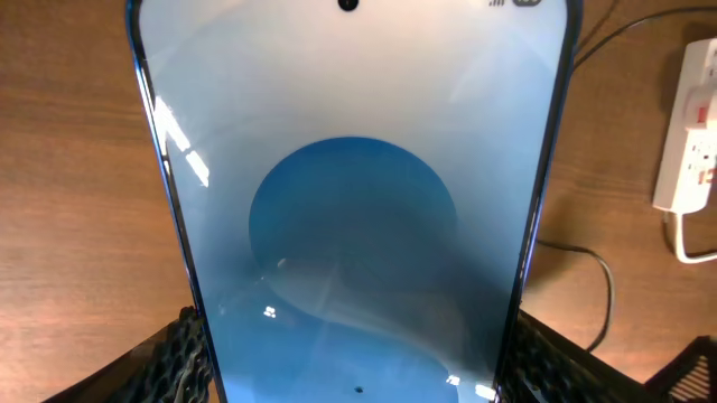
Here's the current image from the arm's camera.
Query: I'd like the distance from the camera to pixel column 495, row 251. [inches] Round it.
Result: That's 3 inches.
Query: In this photo, does pixel column 281, row 43 lie less than 1.3 inches from the point the shot was taken from? Return a boolean.
Result: false
Query: How far is pixel column 502, row 158 to pixel column 281, row 43? [inches] Round it.
Result: It comes to 2 inches.
Query: Let me know the depth of pixel column 502, row 158. [inches] Round it.
Result: Looks like 3 inches.
Query: Say which is more distant from the camera: pixel column 462, row 82 or pixel column 651, row 206.
Result: Pixel column 651, row 206 lies farther out.
Query: Tell me how far into the scene pixel column 443, row 224 sits, measured from the camera. [inches] Round it.
Result: Close to 3 inches.
Query: What's the 3D distance pixel column 298, row 76 to pixel column 495, row 251? [inches] Round it.
Result: Just about 2 inches.
